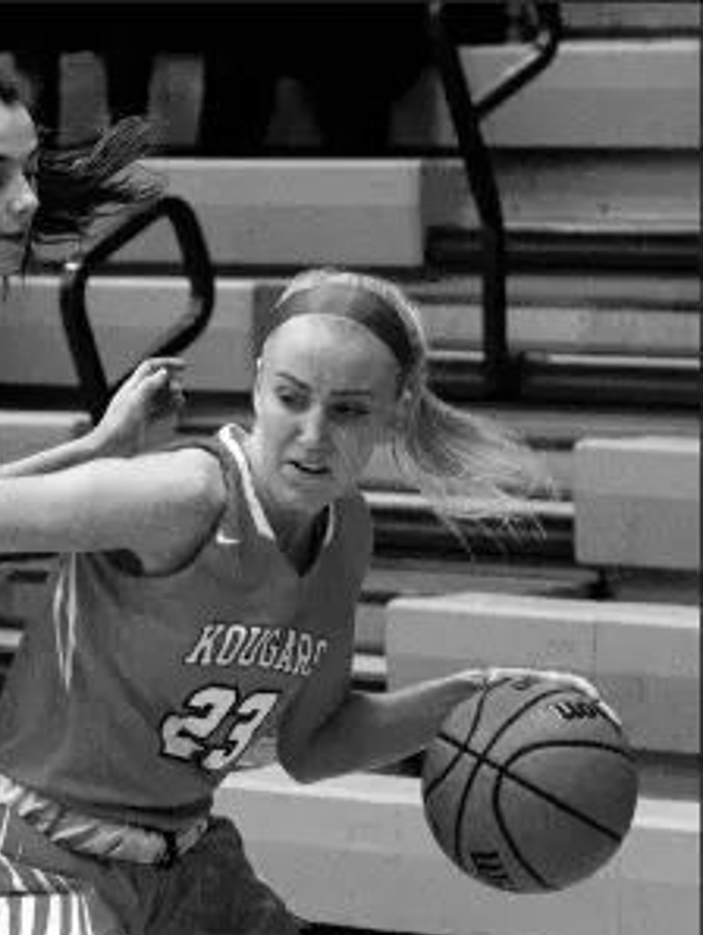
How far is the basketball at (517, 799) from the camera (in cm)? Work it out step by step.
Edge pixels: (529, 677), (529, 895)
Physical size ≈ 21.3 cm
Size in the image = 895 − 677 = 218 px
Focal length ≈ 5470 px
Distance from the camera = focal length × physical size / size in the image = 5470 × 21.3 / 218 = 534.5 cm
